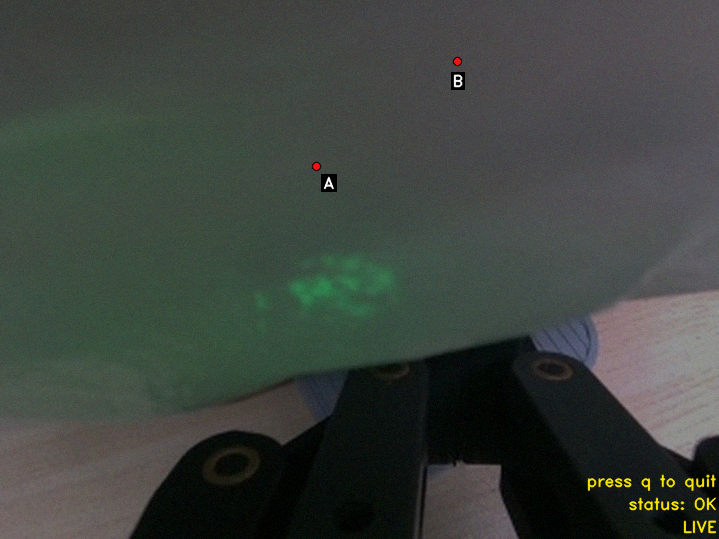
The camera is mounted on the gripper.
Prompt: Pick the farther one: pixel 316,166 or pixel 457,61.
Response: Probably pixel 457,61.

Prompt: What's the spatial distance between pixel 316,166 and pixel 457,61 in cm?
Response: Looks like 6.9 centimetres.

